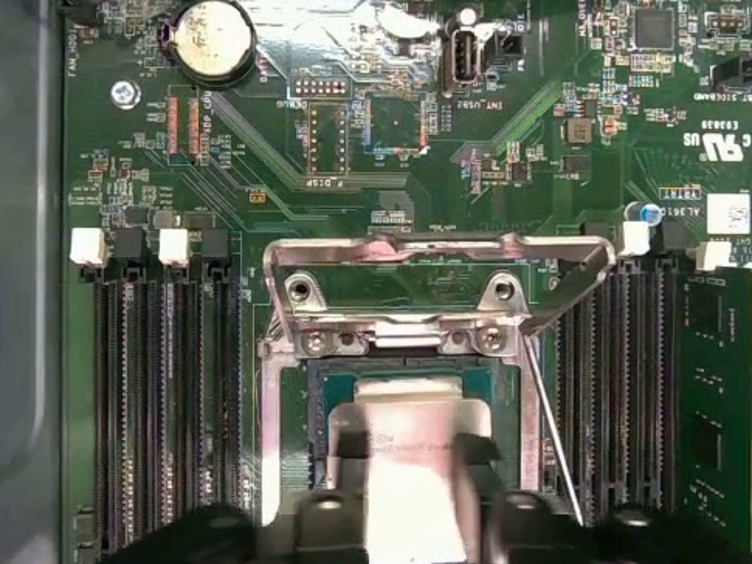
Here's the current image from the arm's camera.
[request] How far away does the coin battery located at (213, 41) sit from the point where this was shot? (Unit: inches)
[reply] About 6.3 inches
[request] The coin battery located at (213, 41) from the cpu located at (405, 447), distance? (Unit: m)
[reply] About 0.117 metres
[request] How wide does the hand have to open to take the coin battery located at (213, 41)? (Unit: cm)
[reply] About 2.2 centimetres
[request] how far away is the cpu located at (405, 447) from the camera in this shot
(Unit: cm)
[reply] About 15.9 centimetres
